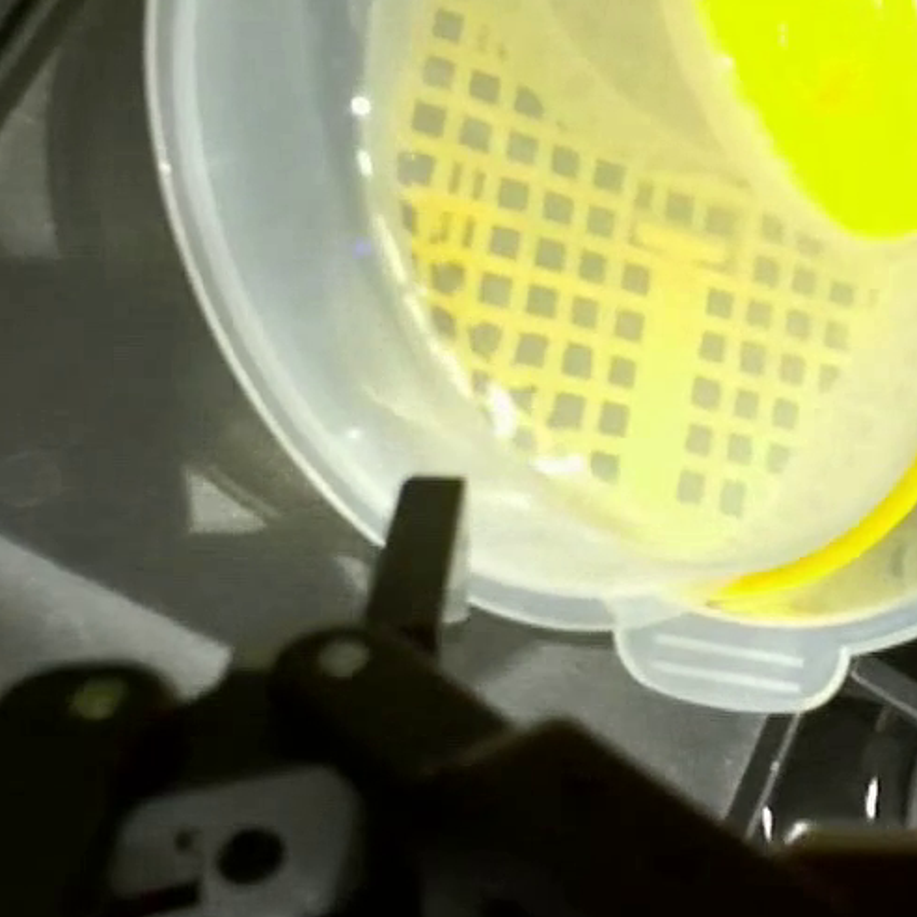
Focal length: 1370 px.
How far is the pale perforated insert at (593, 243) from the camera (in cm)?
22.4
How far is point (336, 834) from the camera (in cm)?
11.5
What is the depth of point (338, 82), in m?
0.21
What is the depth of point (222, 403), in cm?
29.2
